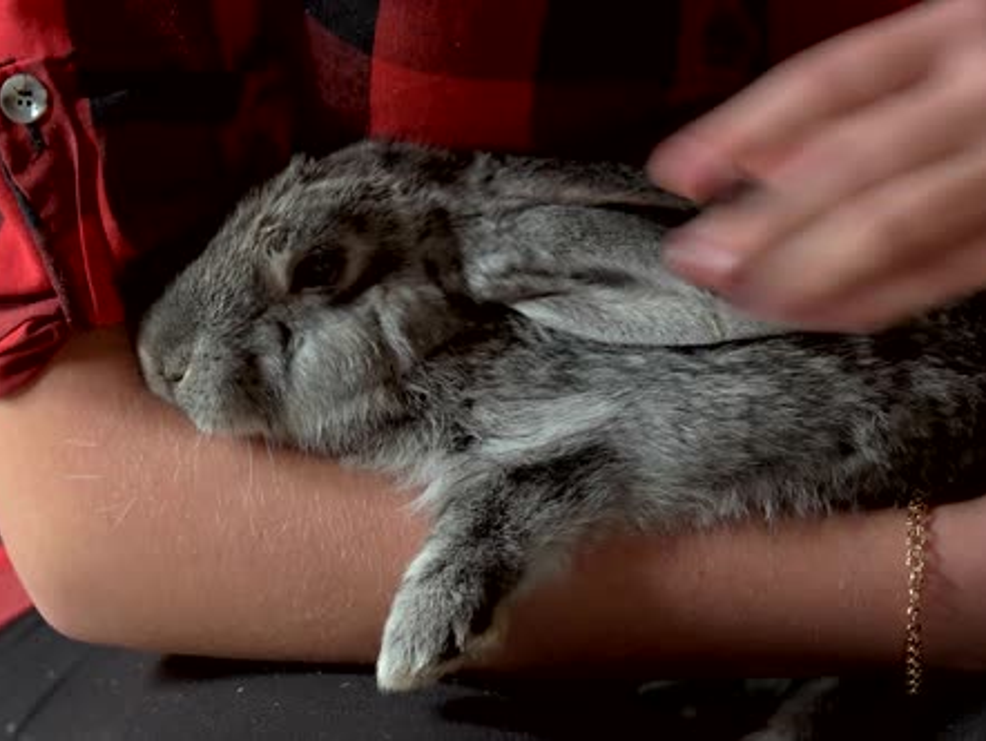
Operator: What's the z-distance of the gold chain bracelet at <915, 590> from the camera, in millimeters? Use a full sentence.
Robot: From the lens, the gold chain bracelet at <915, 590> is about 674mm away.
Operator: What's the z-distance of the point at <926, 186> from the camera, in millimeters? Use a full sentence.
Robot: From the lens, the point at <926, 186> is about 604mm away.
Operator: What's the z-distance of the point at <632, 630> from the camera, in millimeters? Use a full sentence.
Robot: From the lens, the point at <632, 630> is about 682mm away.
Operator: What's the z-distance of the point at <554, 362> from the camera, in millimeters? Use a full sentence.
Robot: From the lens, the point at <554, 362> is about 671mm away.
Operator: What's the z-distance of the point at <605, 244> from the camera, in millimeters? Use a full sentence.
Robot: From the lens, the point at <605, 244> is about 642mm away.
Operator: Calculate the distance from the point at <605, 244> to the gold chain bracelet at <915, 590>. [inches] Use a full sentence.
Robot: Between the point at <605, 244> and the gold chain bracelet at <915, 590>, the distance is 5.0in.
